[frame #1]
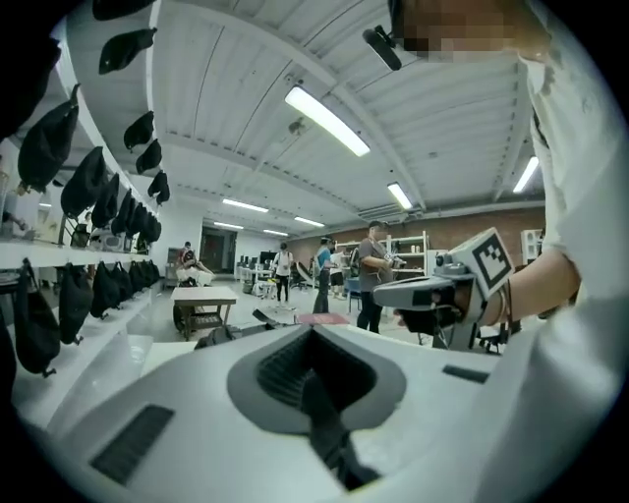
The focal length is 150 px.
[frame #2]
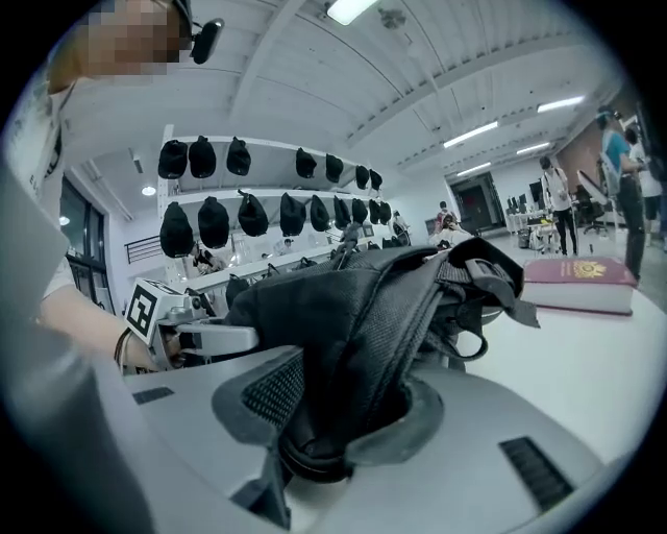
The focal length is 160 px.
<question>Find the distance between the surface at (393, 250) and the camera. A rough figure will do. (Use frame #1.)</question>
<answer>The depth is 3.8 m.</answer>
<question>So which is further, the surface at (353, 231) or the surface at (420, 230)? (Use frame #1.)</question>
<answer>The surface at (353, 231) is the more distant one.</answer>
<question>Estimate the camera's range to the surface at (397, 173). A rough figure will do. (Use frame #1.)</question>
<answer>Its depth is about 2.4 m.</answer>
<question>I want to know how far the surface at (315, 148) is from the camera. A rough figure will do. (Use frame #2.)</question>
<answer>Maybe 2.3 m.</answer>
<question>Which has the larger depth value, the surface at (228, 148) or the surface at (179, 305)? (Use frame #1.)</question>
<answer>The surface at (228, 148), it's more distant.</answer>
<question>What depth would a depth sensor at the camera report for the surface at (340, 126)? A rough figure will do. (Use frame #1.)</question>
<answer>I'd say 1.3 m.</answer>
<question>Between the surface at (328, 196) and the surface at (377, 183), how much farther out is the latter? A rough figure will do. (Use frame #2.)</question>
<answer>Approximately 0.5 m.</answer>
